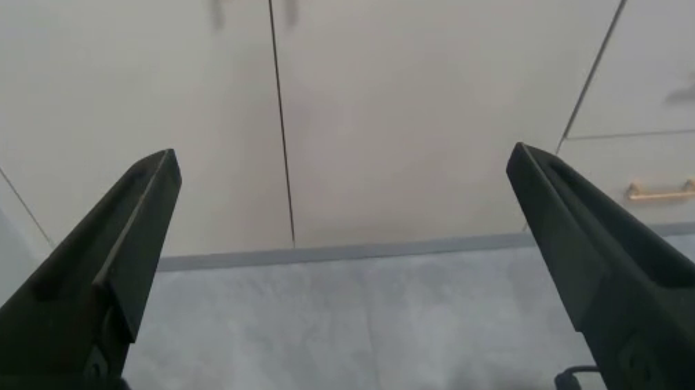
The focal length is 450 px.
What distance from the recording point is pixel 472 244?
0.892 metres

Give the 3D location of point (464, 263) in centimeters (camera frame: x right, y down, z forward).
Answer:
(22.1, 13.2, 88.2)

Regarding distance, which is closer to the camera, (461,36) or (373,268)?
(461,36)

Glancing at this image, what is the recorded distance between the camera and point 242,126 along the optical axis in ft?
1.861

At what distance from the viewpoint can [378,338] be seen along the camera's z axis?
30.14 inches

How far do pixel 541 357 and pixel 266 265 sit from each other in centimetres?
50.1

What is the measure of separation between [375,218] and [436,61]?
0.282m

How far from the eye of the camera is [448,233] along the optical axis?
0.785 m

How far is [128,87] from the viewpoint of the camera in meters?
0.503

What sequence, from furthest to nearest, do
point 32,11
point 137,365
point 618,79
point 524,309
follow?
point 524,309, point 137,365, point 618,79, point 32,11

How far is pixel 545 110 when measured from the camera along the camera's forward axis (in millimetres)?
622

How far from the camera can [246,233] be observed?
71.8 centimetres

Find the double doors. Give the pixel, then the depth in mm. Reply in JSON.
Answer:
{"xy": [426, 80], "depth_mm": 559}

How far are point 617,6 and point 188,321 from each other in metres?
0.775

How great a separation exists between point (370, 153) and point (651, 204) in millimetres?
555

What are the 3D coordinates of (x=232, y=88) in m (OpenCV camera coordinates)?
(-0.140, -0.128, 0.526)

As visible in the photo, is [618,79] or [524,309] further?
[524,309]

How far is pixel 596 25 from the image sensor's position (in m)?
0.542
